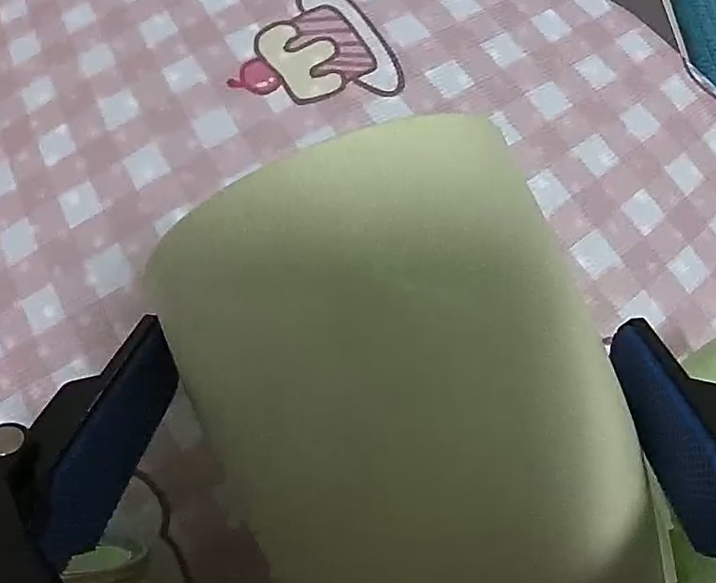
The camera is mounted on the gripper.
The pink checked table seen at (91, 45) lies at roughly 175 millimeters from the camera.
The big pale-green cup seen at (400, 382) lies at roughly 81 millimeters from the camera.
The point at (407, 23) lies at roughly 181 millimeters from the camera.
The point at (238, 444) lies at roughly 92 millimeters from the camera.
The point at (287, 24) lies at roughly 179 millimeters from the camera.
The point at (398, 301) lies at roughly 81 millimeters from the camera.
